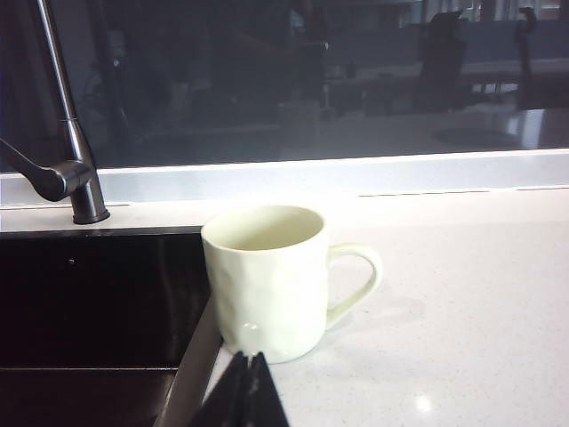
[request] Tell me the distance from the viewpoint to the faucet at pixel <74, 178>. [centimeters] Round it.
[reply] 52 cm
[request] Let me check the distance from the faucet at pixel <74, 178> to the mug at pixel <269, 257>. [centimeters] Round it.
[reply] 39 cm
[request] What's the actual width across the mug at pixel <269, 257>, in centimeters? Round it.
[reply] 12 cm
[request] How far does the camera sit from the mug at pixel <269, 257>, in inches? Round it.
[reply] 10 in
